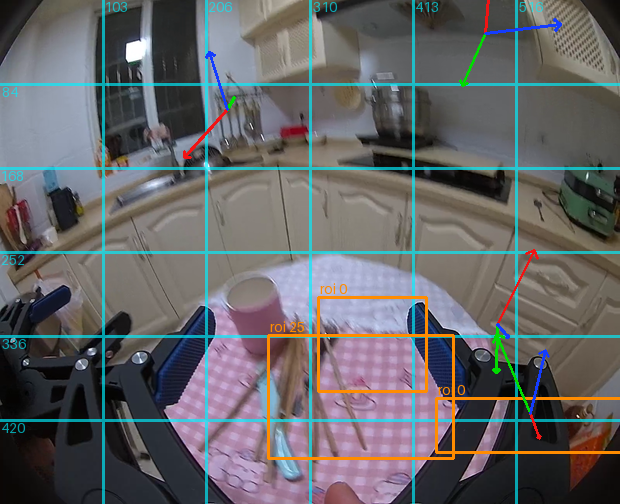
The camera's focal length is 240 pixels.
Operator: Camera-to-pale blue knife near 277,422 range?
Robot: 9.3 inches
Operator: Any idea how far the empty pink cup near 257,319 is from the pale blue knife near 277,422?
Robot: 5.7 inches
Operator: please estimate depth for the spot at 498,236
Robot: 22.5 inches
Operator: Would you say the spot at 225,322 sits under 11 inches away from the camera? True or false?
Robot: false
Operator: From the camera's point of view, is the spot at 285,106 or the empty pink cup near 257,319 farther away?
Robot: the spot at 285,106
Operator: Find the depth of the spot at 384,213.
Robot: 35.9 inches
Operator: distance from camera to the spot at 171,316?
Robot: 45.6 inches
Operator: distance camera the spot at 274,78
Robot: 54.9 inches
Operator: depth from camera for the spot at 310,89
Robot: 63.0 inches
